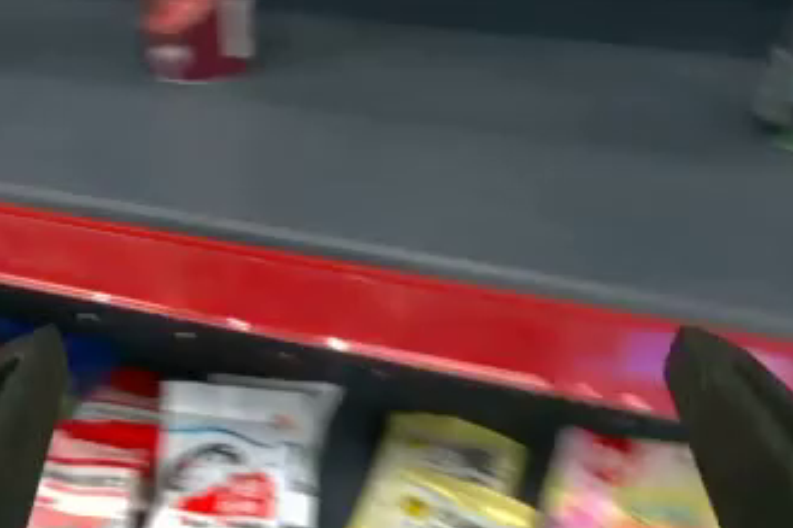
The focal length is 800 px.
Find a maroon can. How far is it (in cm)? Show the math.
Location: (196, 6)
Edge pixels: (141, 14), (254, 14)
Apparent size = 254 - 141 = 113 px
Real size ≈ 7.0 cm
Depth = focal length × real size / apparent size = 800 × 7.0 / 113 = 49.6 cm
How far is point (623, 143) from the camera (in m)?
0.432
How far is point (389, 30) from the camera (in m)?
0.567
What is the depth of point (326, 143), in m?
0.435
